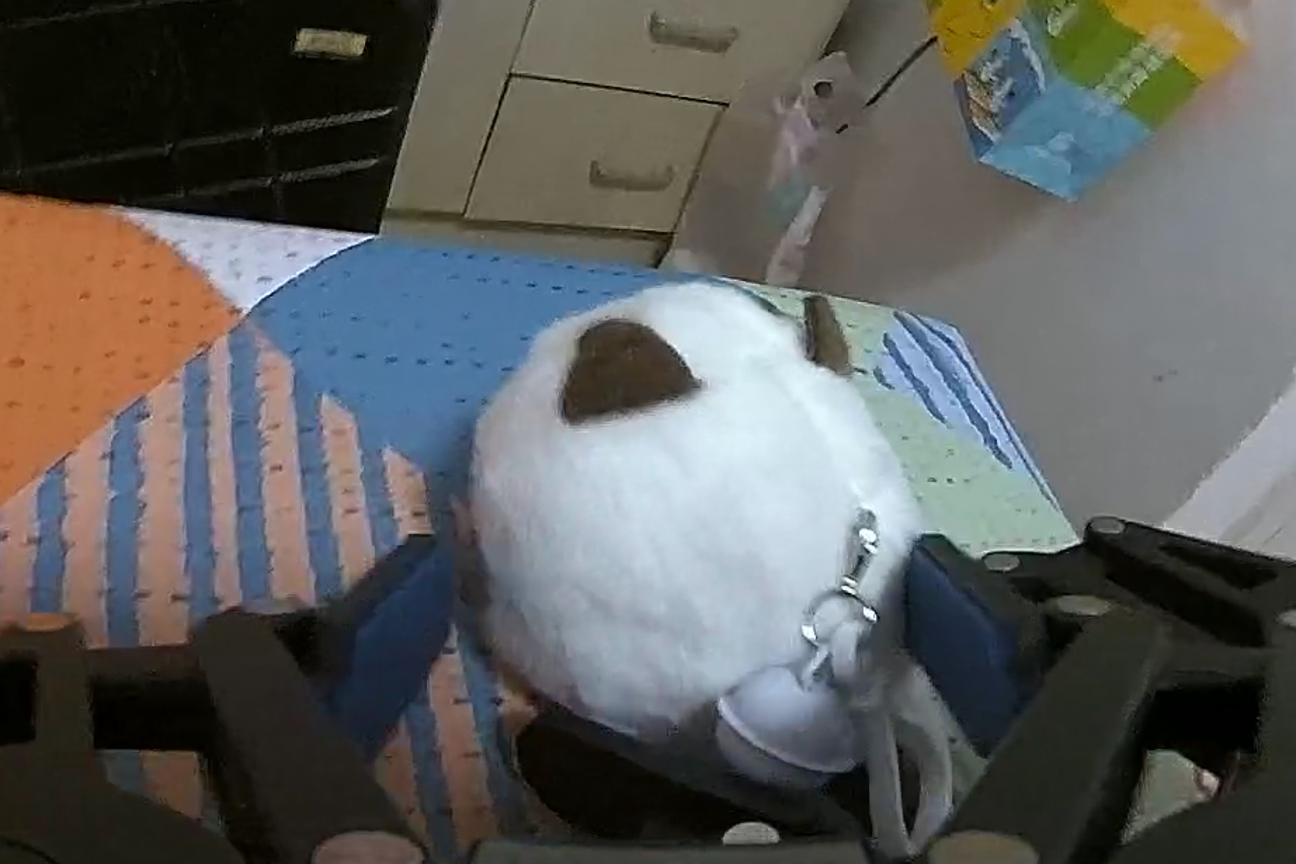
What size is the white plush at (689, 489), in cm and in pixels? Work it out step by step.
Real span ≈ 6.3 cm
Endpoints: (489, 598), (859, 397)
Span in the image = √((859 - 489)² + (598 - 397)²) = 421 px
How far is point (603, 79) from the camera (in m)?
1.060
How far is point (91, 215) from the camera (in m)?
0.214
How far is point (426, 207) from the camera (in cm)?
109.9
